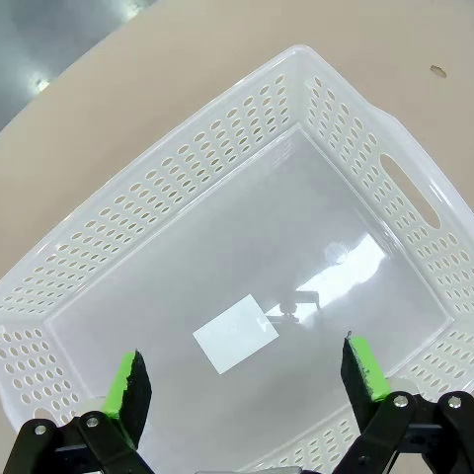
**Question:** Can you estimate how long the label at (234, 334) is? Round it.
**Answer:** 0.05 m

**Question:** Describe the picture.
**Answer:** A white plastic basket with perforated sides sits on a beige surface, with a white rectangle on its bottom and two black gripper fingers with green pads at the lower edge.

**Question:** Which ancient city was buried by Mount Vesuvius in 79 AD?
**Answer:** Pompeii was buried by the eruption of Mount Vesuvius in 79 AD.

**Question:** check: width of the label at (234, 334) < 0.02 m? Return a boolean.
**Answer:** false

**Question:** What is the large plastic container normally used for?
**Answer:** Holding and carrying things

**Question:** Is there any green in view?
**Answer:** Yes, the gripper fingers have bright green pads.

